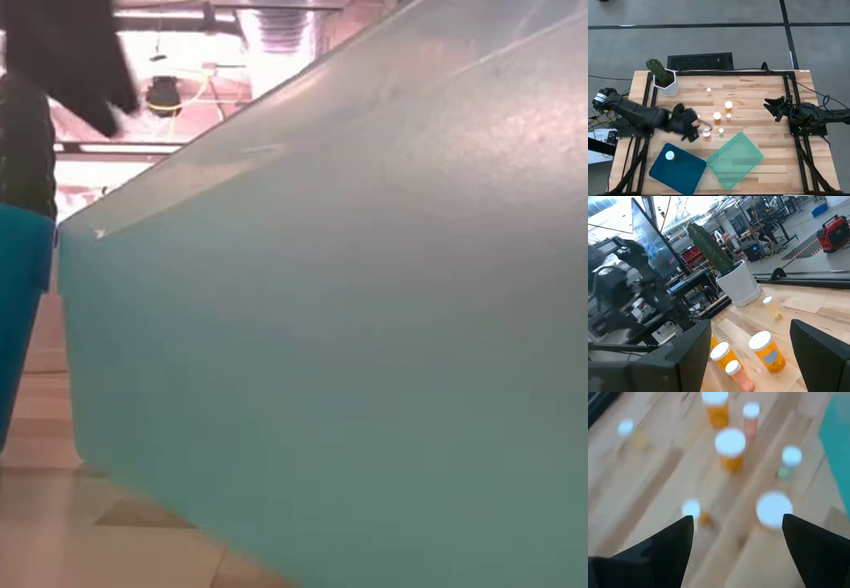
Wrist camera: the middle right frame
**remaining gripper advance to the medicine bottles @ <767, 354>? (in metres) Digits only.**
0.158

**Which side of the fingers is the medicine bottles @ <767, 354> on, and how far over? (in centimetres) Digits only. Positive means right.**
5.2

